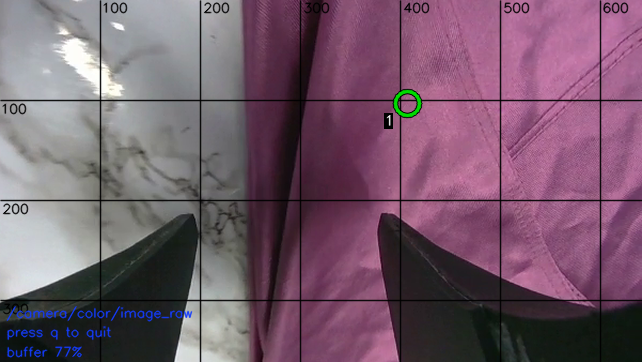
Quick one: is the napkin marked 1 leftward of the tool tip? Nope
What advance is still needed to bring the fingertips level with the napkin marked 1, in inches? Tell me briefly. Roughly 1.4 in.
